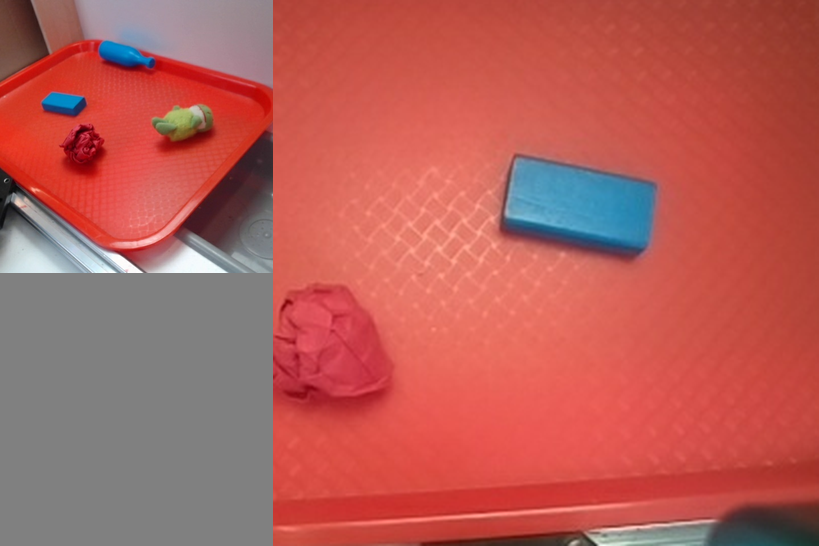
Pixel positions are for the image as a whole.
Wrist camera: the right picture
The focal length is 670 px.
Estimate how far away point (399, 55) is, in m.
0.290
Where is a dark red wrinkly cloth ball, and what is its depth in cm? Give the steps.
Position in the image: (324, 342)
Endpoints: (321, 286), (321, 397)
Size in pixels = 397 - 286 = 111 px
True size ≈ 4.1 cm
Distance from the camera = focal length · true size / size in pixels = 670 · 4.1 / 111 = 24.7 cm
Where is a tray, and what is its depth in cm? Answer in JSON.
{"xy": [451, 500], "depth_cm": 26.7}
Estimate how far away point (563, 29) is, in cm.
28.9
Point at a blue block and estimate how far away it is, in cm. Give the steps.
Position in the image: (581, 201)
Endpoints: (506, 191), (651, 221)
Size in pixels = √((651 - 506)² + (221 - 191)²) = 148 px
True size ≈ 6.0 cm
Distance from the camera = focal length · true size / size in pixels = 670 · 6.0 / 148 = 27.2 cm
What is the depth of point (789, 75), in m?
0.286
